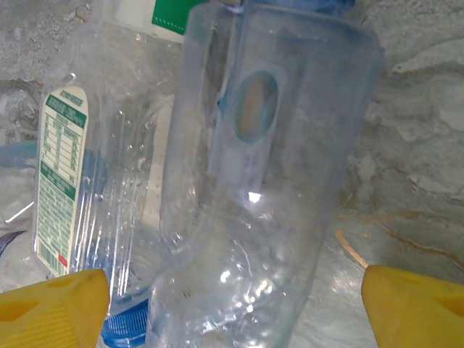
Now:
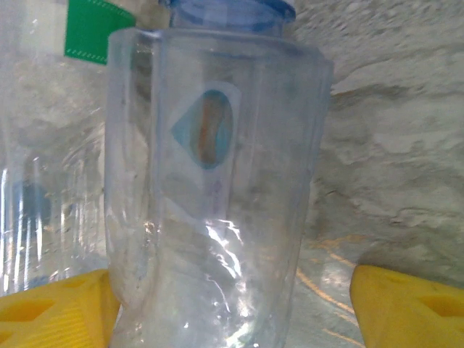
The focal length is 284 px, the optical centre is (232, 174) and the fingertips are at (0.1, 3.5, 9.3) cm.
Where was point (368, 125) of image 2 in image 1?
[435, 102]
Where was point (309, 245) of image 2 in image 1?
[361, 220]
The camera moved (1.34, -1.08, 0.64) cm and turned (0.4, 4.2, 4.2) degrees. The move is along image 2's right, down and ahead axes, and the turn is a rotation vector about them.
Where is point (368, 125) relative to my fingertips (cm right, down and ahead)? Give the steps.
Same point in image 1: (435, 102)
Lens distortion: small
Corrected for the turn = (435, 102) rotated by (-0.4, -4.2, -4.2) degrees = (399, 94)
Parallax in x = 399 - 368 = 31 px
Pixels from centre = 399 - 232 = 167 px
Depth = (focal length * move right - pixels from centre * move ahead) / parallax = (284 * 1.34 - 167 * 0.64) / 31 = (380.56 - 106.88) / 31 = 273.68 / 31 = 8.8 cm
Right of the camera = (x - centre x) * depth / focal length = (368 - 232) * 8.8 / 284 = 4.2 cm
Down from the camera = (y - centre y) * depth / focal length = (125 - 174) * 8.8 / 284 = -1.5 cm
From the fingertips = (right, down, depth) - fingertips = (4.2, -1.5, 8.8) - (0.1, 3.5, 9.3) = (4.1, -5.0, -0.5) cm
Is that point where the fingertips would close? no
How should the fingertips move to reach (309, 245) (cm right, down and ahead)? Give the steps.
Same point in image 1: (361, 220)
Lens distortion: small
Corrected for the turn = (361, 220) rotated by (-0.4, -4.2, -4.2) degrees = (340, 212)
Parallax in y = 212 - 245 = -33 px
Pixels from centre = 212 - 174 = 38 px
Depth = (focal length * move down - pixels from centre * move ahead) / parallax = (284 * (-1.08) - 38 * 0.64) / (-33) = (-306.72 - 24.32) / (-33) = -331.04 / (-33) = 10.0 cm
Right of the camera = (x - centre x) * depth / focal length = (309 - 232) * 10.0 / 284 = 2.7 cm
Down from the camera = (y - centre y) * depth / focal length = (245 - 174) * 10.0 / 284 = 2.5 cm
From the fingertips = (right, down, depth) - fingertips = (2.7, 2.5, 10.0) - (0.1, 3.5, 9.3) = (2.6, -1.0, 0.7) cm
Is that point where the fingertips would close? maybe
